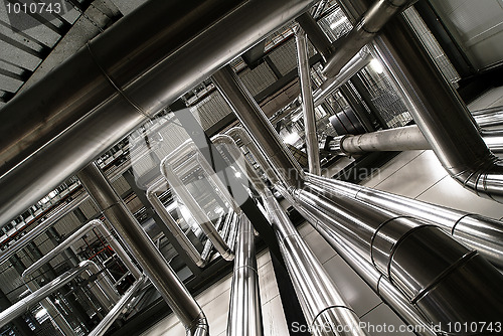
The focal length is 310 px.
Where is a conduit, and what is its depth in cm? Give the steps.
Location: (307, 103)
Edge pixels: (305, 14), (315, 173)
Span in pixels = √((315 - 305)² + (173 - 14)²) = 159 px
True span ≈ 240.0 cm
Distance = focal length · true span / span in pixels = 310 · 240.0 / 159 = 467.9 cm
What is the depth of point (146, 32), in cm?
182.7
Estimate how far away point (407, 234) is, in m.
1.927
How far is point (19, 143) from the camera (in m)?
1.755
